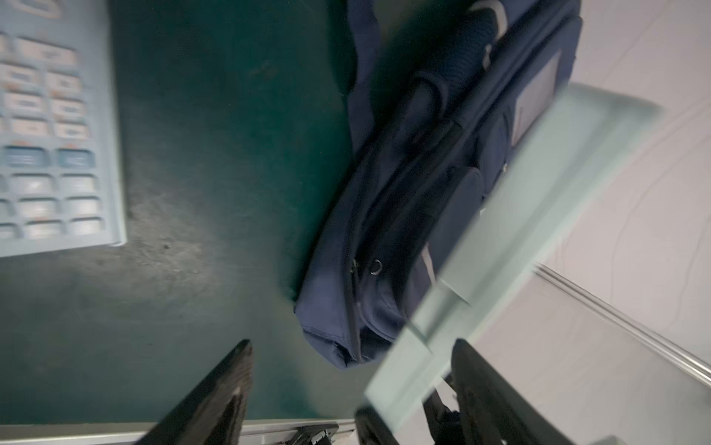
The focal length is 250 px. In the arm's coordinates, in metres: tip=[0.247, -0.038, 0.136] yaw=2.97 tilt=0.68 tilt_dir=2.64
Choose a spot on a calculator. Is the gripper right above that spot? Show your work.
Calculator: at (60, 155)
Spot straight below the gripper: (236, 197)
Offset right in the image ~ -0.063 m
Offset up in the image ~ 0.050 m
Image right, in the arm's axes = (cos(yaw), sin(yaw)) = (cos(2.97), sin(2.97)) = (-0.985, 0.171)
Image up, in the arm's axes = (-sin(yaw), cos(yaw)) = (-0.171, -0.985)
Move = offset right * image right + offset up * image up = -0.063 * (-0.985, 0.171) + 0.050 * (-0.171, -0.985) = (0.054, -0.060) m
Target = tip + move = (0.247, -0.038) + (0.054, -0.060) = (0.301, -0.098) m
Distance to move = sqrt(0.054**2 + (-0.060)**2) = 0.081 m
Lined up (within 0.02 m)? 0.081 >= 0.02, so no
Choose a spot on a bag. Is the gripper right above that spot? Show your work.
Bag: at (433, 162)
Spot straight below the gripper: (236, 197)
Offset right in the image ~ 0.150 m
Offset up in the image ~ -0.001 m
Image right, in the arm's axes = (cos(yaw), sin(yaw)) = (cos(2.97), sin(2.97)) = (-0.985, 0.171)
Image up, in the arm's axes = (-sin(yaw), cos(yaw)) = (-0.171, -0.985)
Move = offset right * image right + offset up * image up = 0.150 * (-0.985, 0.171) + (-0.001) * (-0.171, -0.985) = (-0.148, 0.027) m
Target = tip + move = (0.247, -0.038) + (-0.148, 0.027) = (0.099, -0.011) m
Distance to move = sqrt((-0.148)**2 + 0.027**2) = 0.150 m
Lined up (within 0.02 m)? 0.150 >= 0.02, so no
